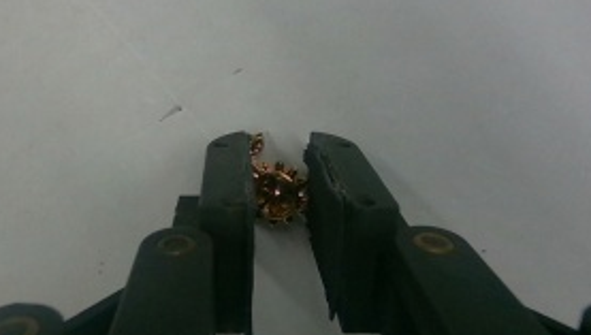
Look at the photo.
In the actual world, the surface at (355, 88) is how far from the surface at (56, 195) (centimetres)? Format: JSON
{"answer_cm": 9.0}
How much extra distance from the camera does the surface at (33, 88) have compared with the surface at (129, 327) (centimetres)? Format: JSON
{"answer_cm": 7.2}
What's the distance from my viewpoint to the surface at (56, 195) (centimetres)? Format: JSON
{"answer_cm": 12.5}
In this image, is the surface at (355, 88) over 8 cm away from the camera? Format: JSON
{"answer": true}
Guess how far the surface at (338, 60) is from the lens. Use centimetres. Format: JSON
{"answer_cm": 13.3}
distance from camera to the surface at (195, 18) (centimetres)? Format: JSON
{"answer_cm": 12.9}
Along the viewing direction, how far away is the surface at (50, 184) (centimetres)? Format: JSON
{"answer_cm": 12.5}
